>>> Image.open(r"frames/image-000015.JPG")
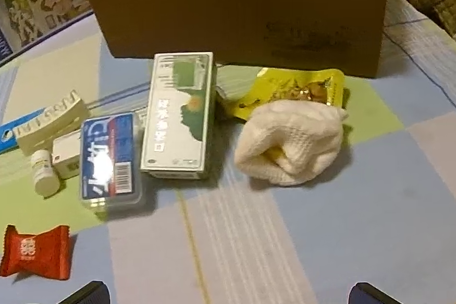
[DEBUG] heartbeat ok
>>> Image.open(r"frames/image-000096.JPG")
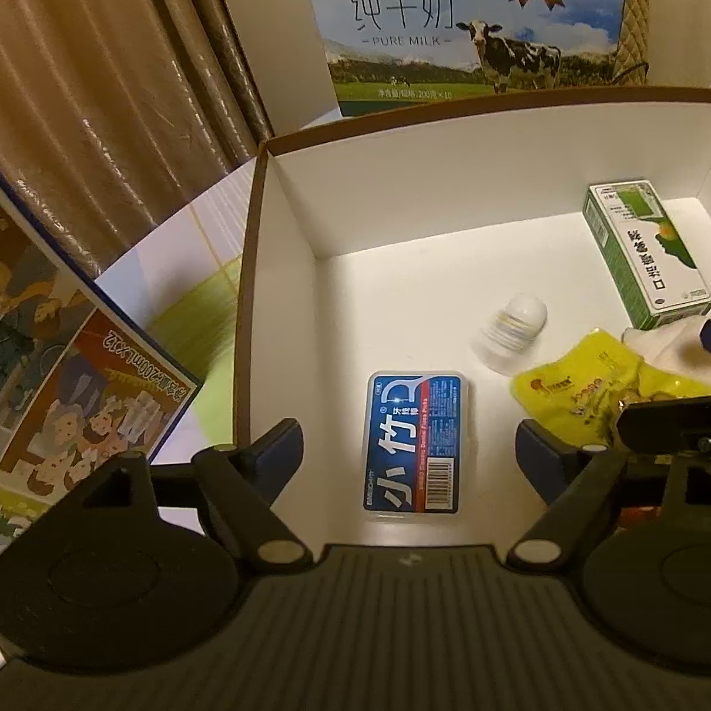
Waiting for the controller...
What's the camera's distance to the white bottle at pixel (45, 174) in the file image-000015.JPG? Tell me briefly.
14.1 inches.
